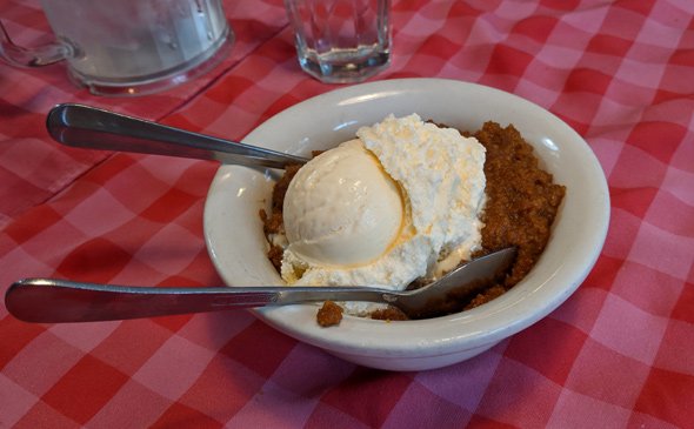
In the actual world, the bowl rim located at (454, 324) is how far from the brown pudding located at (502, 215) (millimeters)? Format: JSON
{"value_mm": 65}
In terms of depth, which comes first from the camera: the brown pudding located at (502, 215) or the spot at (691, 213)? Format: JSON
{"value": "brown pudding located at (502, 215)"}
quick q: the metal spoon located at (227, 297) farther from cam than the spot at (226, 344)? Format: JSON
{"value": false}
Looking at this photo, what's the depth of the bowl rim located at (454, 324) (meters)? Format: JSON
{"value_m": 0.332}
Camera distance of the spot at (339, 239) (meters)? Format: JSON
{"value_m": 0.367}
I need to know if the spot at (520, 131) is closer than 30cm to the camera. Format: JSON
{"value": false}
